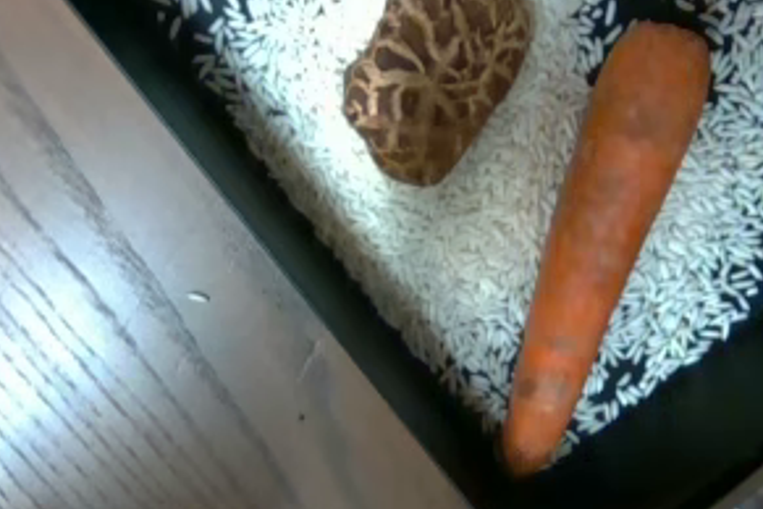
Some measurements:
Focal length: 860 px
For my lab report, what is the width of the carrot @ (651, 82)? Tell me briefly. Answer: The width across the carrot @ (651, 82) works out to 2.3 centimeters.
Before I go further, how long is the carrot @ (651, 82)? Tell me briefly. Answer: Physically, the carrot @ (651, 82) is about 13.0 centimeters in length.
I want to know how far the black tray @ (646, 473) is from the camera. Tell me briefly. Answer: The z-distance from the camera to the black tray @ (646, 473) is 25.0 centimeters.
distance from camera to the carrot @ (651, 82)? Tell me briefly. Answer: The carrot @ (651, 82) is at a depth of 21.5 centimeters.
